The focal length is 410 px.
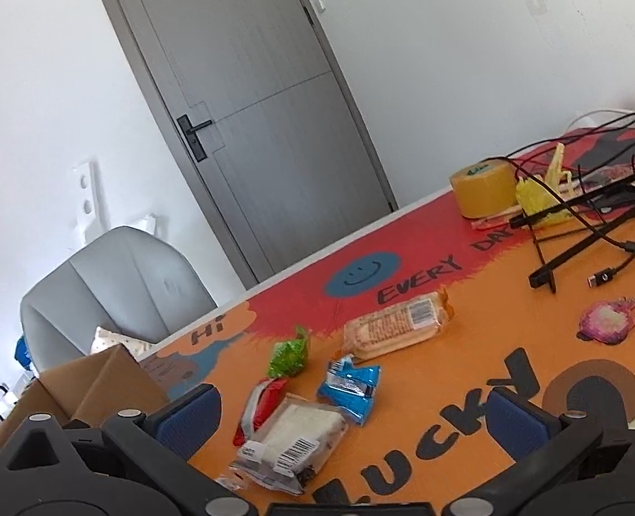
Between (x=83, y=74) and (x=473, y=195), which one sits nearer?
(x=473, y=195)

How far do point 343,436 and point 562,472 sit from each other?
219mm

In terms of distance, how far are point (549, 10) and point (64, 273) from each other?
3.857 ft

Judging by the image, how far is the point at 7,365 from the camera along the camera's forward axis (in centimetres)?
175.8

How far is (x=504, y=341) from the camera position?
26.9 centimetres

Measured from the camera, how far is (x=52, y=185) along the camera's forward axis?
63.63 inches

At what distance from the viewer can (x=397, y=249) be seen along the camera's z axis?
0.482 metres

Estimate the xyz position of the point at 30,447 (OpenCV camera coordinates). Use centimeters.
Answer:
(-6.4, 4.0, 6.8)

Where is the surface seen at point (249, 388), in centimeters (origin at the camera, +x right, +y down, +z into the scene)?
(-6.3, 11.7, 36.1)

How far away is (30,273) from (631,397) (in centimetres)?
219.2

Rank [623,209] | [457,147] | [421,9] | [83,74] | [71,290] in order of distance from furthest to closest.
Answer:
[83,74], [457,147], [421,9], [71,290], [623,209]

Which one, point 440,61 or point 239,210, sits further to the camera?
point 239,210

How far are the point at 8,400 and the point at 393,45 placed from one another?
7.534ft

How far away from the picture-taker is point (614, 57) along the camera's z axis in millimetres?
499

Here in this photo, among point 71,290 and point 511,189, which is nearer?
point 511,189

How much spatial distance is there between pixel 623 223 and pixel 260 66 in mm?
1705

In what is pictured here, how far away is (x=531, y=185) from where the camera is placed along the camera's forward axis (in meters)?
0.381

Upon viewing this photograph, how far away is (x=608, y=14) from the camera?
457 millimetres

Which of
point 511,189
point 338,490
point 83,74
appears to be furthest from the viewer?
point 83,74

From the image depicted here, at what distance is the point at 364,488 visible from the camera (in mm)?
214

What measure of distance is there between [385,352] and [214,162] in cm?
163.2

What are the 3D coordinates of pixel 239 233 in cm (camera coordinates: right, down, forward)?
(-36.0, -11.3, 189.5)

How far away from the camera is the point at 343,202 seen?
1973 mm
